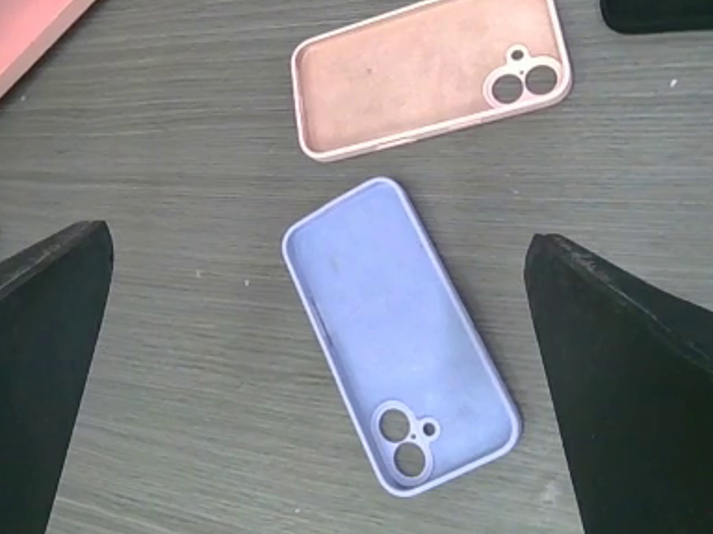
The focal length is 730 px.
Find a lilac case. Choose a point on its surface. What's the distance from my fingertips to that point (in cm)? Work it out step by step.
Where the fingertips would meet: at (314, 253), depth: about 14.9 cm
Lilac case: at (429, 406), depth: about 35.9 cm
Ahead = object depth - fingertip depth = 35.9 - 14.9 = 21.0 cm
Right of the fingertips: about 5.3 cm
Down from the fingertips: about 10.1 cm
Distance = sqrt(ahead^2 + right^2 + down^2) = sqrt(21.0^2 + 5.3^2 + 10.1^2) = 23.9 cm
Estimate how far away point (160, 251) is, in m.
0.451
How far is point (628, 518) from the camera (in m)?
0.101
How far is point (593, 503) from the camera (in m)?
0.114
